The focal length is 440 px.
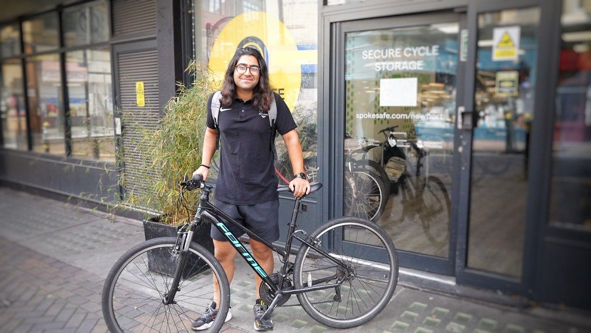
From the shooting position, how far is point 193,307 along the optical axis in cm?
336

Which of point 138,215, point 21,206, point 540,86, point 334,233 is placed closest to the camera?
point 540,86

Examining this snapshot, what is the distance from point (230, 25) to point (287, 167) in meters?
1.79

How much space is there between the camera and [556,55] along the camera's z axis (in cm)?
261

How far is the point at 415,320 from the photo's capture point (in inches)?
120

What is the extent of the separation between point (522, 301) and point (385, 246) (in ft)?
3.15

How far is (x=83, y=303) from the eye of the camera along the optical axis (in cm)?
356

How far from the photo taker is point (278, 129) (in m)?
2.98

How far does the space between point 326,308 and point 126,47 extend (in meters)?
4.65

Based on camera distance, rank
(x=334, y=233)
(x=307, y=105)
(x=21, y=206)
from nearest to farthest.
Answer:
(x=334, y=233)
(x=307, y=105)
(x=21, y=206)

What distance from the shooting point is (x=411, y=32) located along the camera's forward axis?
11.9 ft

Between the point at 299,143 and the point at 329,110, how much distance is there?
1200 mm

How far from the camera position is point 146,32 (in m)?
5.66

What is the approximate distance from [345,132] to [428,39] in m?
1.09

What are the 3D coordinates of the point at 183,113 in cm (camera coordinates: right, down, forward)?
(-99, -46, 384)

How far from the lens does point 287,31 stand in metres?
4.50

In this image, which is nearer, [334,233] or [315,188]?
[315,188]

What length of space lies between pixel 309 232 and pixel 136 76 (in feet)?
10.9

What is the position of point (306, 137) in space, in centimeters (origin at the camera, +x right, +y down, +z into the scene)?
(11, -29, 440)

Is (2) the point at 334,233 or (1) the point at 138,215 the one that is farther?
(1) the point at 138,215

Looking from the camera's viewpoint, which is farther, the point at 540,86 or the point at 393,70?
the point at 393,70

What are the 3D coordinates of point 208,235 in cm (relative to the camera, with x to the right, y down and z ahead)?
(-78, 62, 393)

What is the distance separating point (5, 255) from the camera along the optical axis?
15.4ft
